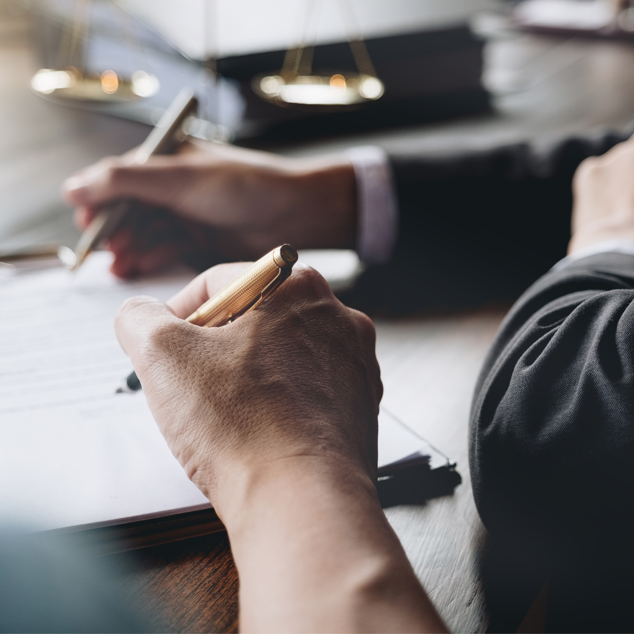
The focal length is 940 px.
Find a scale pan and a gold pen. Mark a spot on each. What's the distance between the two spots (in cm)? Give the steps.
Scale pan: at (319, 88), depth ≈ 73.8 cm
Gold pen: at (142, 155), depth ≈ 60.2 cm
Gap across the image ≈ 13.6 cm
Depth gap = 73.8 - 60.2 = 13.6 cm
Total distance = sqrt(gap across the image^2 + depth gap^2) = sqrt(13.6^2 + 13.6^2) = 19.2 cm
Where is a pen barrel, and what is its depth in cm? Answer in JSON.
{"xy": [246, 288], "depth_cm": 40.1}
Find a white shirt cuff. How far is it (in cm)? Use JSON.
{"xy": [374, 205], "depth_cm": 59.9}
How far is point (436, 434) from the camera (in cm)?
44.6
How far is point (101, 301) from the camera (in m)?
0.52
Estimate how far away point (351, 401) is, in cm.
38.9
